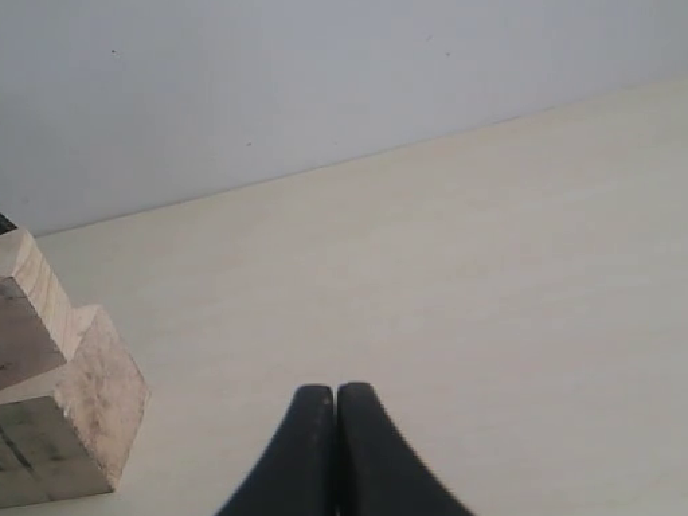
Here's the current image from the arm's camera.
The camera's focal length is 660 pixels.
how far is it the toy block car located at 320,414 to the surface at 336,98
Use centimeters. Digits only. Not in frame.
Point to the plain wall. 300,62
